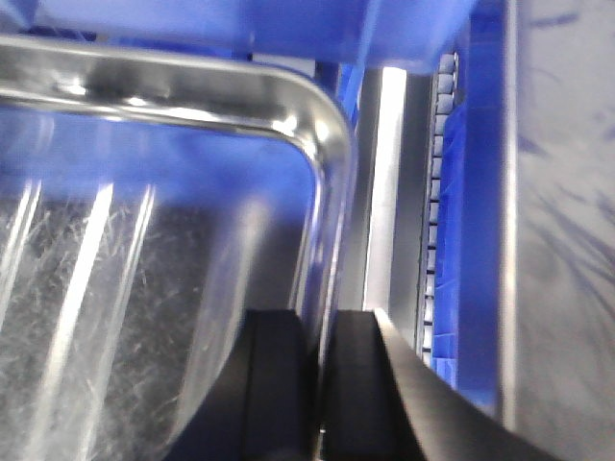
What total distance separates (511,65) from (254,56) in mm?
95

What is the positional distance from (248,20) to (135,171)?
6.8cm

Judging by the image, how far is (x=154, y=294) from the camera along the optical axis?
0.536 feet

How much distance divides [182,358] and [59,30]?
143 mm

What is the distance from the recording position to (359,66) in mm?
192

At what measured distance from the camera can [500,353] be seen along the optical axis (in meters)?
0.140

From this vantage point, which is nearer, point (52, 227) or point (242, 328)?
point (242, 328)

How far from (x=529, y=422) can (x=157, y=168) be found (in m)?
0.146

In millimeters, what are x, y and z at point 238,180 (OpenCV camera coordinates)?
(-25, -13, 172)

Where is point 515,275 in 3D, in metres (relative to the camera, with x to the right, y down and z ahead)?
(0.060, 0.017, 0.138)

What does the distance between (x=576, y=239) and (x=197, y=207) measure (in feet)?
0.394

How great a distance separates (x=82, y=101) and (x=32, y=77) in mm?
18

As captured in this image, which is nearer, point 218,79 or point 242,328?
point 242,328

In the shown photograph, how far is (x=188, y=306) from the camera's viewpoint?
162 millimetres

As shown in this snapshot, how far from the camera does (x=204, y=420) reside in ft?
0.249

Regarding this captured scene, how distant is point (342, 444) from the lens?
7.3 centimetres

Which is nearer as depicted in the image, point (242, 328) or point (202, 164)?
point (242, 328)

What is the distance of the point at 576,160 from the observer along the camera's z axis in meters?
0.130

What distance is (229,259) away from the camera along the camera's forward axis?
165 millimetres

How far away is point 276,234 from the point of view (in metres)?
0.165

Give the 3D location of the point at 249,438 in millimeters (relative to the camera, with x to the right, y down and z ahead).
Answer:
(-9, 34, 72)
